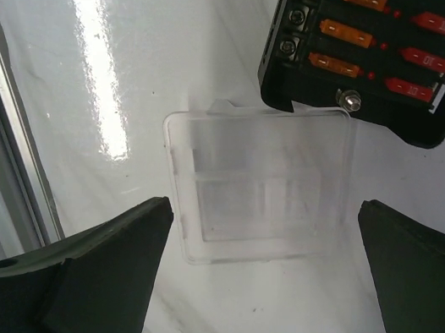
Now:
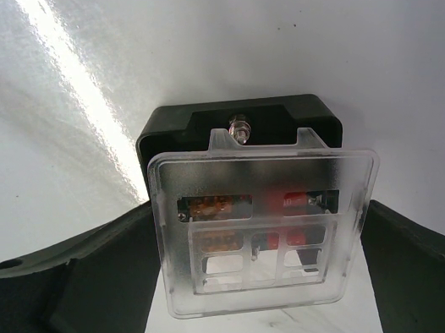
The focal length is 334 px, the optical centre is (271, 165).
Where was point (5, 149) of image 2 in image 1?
out of view
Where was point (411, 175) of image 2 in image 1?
out of view
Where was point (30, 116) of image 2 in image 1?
out of view
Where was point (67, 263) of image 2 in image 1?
on the gripper
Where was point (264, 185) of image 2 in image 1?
moved
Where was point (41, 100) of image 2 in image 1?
out of view
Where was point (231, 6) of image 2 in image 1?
out of view
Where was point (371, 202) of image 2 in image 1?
on the gripper
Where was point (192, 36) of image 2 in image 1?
out of view
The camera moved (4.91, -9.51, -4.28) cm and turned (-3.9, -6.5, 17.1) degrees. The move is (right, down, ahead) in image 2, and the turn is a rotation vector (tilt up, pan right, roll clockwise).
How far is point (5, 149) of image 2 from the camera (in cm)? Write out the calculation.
In image 1: out of view, so can't triangulate
Estimated depth: about 16.1 cm
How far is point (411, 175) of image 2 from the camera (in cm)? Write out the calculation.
In image 1: out of view, so can't triangulate
Estimated depth: about 20.0 cm
